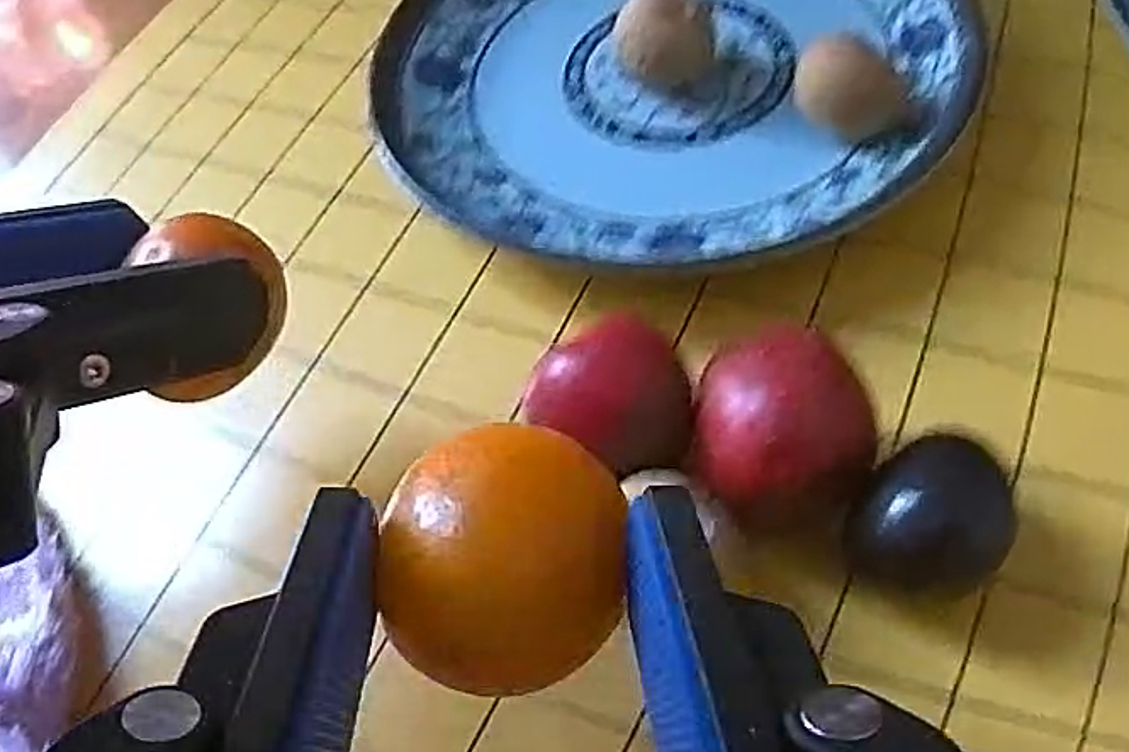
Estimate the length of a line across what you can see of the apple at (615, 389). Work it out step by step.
True size ≈ 2.7 cm
Endpoints: (548, 350), (689, 432)
Apparent size = √((689 − 548)² + (432 − 350)²) = 163 px
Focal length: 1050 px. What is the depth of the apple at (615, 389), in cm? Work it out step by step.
Distance = focal length × true size ÷ apparent size = 1050 × 2.7 ÷ 163 = 17.4 cm
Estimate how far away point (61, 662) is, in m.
0.175
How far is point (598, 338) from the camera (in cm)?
17.4
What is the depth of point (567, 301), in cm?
21.6
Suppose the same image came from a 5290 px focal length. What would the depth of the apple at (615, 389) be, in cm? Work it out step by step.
Distance = focal length × true size ÷ apparent size = 5290 × 2.7 ÷ 163 = 87.6 cm
